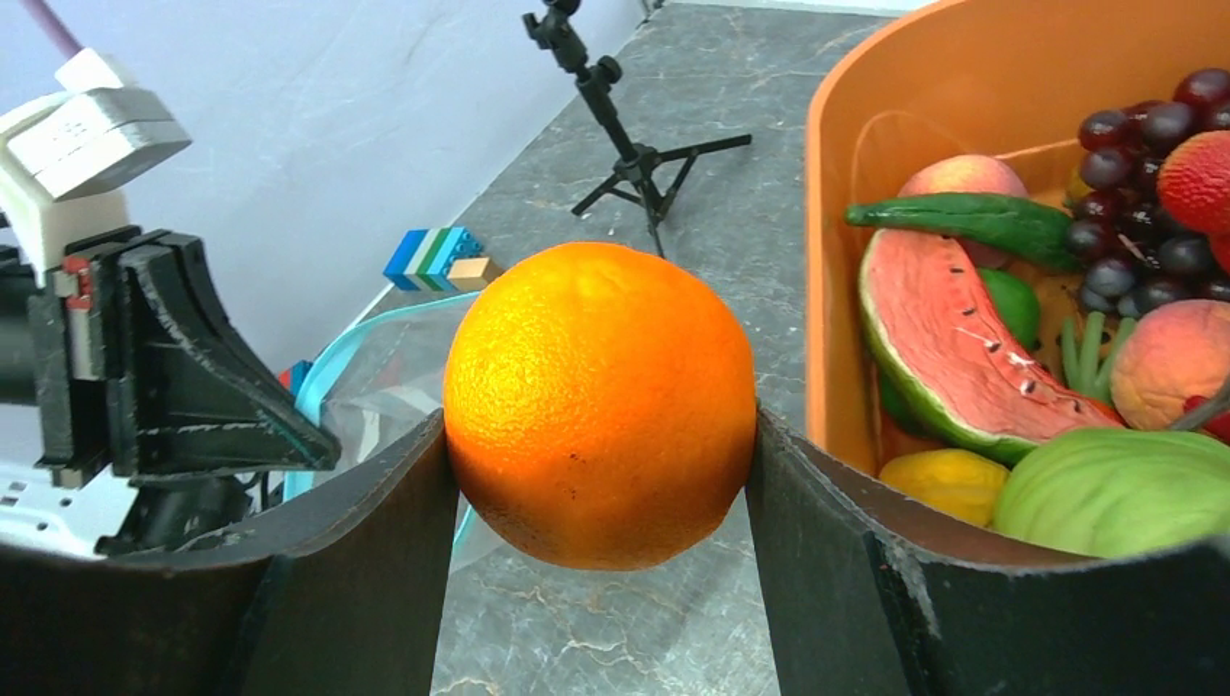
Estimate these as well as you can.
- Given a 1.4 inches finger opening, is the orange at <599, 370> too wide? (yes/no)
= Yes.
- For reaching the watermelon slice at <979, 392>, does the green cucumber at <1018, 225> go up or down in the picture?
= down
- what's the camera-frame offset from the watermelon slice at <979, 392> to the orange at <599, 370> (left/right, up/down, forward/back)? Report lengths in inches.
= left 6.4, then up 0.6, then back 6.2
- For the green bumpy fruit at <1116, 492> to reach the location of the orange at <599, 370>, what distances along the camera's left/right, up/down and forward/back are needed? Report lengths in inches.
= left 6.3, then up 1.6, then back 3.2
- The orange at <599, 370> is fixed in place. Closer to the camera or farther from it: which way does the green cucumber have to go to reach it?
= closer
- To bring the green cucumber to the orange at <599, 370>, is the motion to the right or to the left in the image?
= left
